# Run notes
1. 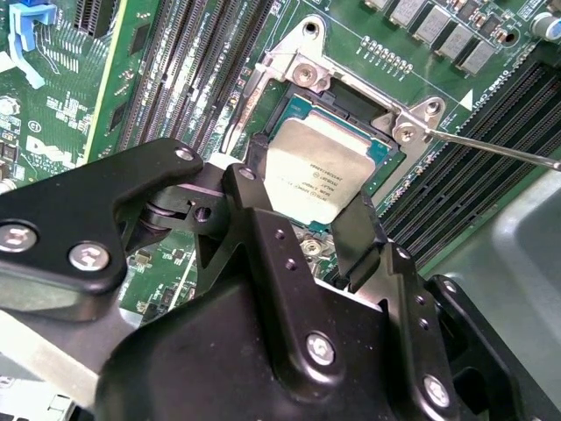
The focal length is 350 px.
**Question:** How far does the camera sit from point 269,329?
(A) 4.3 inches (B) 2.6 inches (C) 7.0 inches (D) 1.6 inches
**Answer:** B

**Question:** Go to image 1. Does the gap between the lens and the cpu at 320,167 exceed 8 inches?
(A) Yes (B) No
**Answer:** B

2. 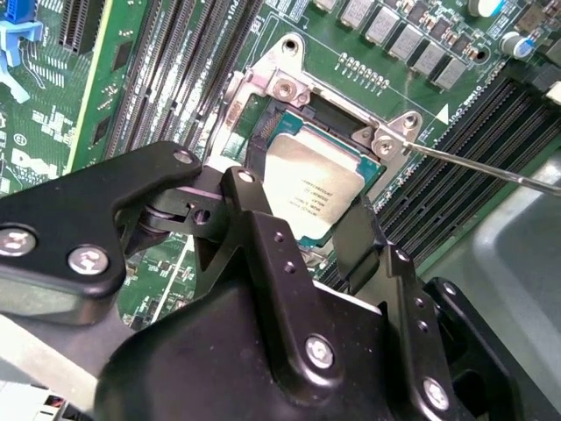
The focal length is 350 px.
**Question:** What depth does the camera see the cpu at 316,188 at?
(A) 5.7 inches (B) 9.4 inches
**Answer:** A

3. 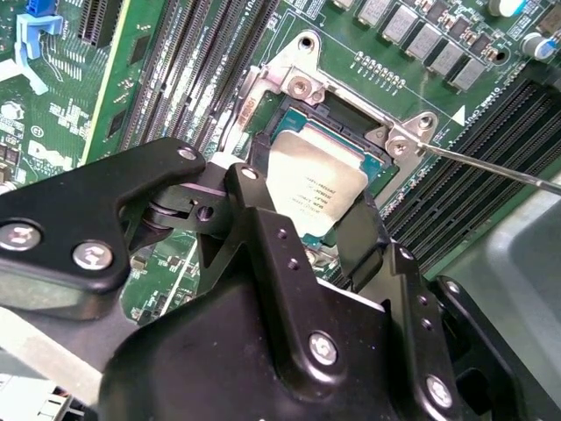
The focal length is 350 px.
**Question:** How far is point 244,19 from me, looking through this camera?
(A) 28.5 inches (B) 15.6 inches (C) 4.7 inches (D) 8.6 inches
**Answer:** C

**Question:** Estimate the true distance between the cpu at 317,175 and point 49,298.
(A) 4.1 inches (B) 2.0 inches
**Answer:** A

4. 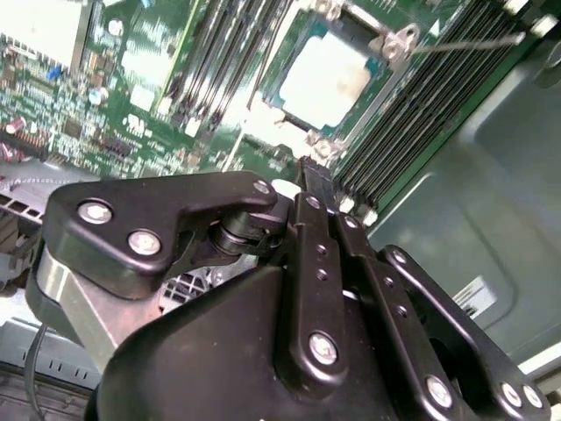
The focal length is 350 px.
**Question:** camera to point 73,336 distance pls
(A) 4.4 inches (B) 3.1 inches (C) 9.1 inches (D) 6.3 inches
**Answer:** B

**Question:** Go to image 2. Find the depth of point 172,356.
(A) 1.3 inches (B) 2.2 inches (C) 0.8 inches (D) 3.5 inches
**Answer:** B

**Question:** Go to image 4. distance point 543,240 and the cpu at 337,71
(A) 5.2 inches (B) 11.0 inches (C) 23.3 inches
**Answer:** A

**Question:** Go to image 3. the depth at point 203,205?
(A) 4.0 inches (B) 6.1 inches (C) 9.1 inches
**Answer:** A

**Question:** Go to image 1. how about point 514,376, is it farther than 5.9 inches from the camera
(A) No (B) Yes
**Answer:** A

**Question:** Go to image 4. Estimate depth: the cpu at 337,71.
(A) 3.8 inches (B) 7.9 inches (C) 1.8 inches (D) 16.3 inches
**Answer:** B

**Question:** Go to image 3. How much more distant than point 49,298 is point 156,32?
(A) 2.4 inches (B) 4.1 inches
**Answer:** A

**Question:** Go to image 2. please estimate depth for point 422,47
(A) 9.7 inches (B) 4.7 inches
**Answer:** B

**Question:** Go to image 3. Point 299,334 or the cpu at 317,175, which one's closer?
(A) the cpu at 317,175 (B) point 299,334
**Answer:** B

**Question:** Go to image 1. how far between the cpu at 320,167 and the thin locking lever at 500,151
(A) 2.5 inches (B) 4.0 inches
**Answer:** A

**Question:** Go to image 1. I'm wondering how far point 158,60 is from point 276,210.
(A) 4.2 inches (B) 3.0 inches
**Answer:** B

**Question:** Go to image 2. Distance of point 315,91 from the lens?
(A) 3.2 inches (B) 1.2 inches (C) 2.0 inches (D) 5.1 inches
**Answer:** D

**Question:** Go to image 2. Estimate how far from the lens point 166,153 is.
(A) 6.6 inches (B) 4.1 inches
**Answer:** B

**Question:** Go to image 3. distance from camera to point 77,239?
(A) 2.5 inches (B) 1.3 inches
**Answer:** A

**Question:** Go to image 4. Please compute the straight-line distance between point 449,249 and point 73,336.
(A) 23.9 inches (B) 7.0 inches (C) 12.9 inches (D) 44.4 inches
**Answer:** B

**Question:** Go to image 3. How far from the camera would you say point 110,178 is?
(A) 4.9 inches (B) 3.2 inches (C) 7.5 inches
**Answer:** B

